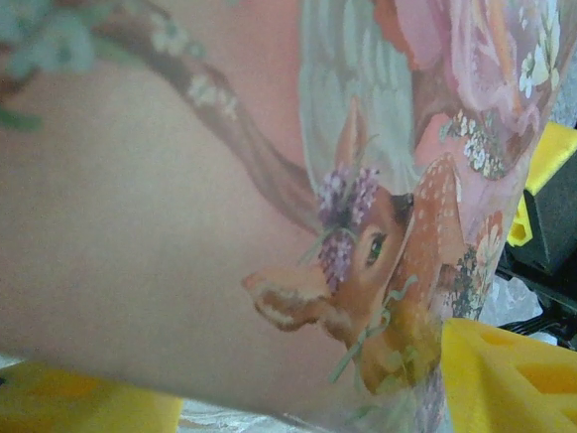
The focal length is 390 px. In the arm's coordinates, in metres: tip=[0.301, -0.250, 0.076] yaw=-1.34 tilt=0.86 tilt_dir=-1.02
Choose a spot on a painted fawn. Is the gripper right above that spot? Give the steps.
Painted fawn: at (372, 255)
Where the gripper would land: (312, 341)
Error right in the image ≈ -0.001 m
Error up in the image ≈ 0.026 m
Image right, in the arm's axes = (cos(yaw), sin(yaw)) = (cos(-1.34), sin(-1.34)) = (0.229, -0.973)
Image up, in the arm's axes = (-sin(yaw), cos(yaw)) = (0.973, 0.229)
Move = error right × image right + error up × image up = -0.001 × (0.229, -0.973) + 0.026 × (0.973, 0.229) = (0.025, 0.007) m
New position = tip + move = (0.301, -0.250) + (0.025, 0.007) = (0.326, -0.243) m
Length of the move = √(0.025² + 0.007²) = 0.026 m
Lined up (within 0.02 m)? 0.026 ≥ 0.02, so no
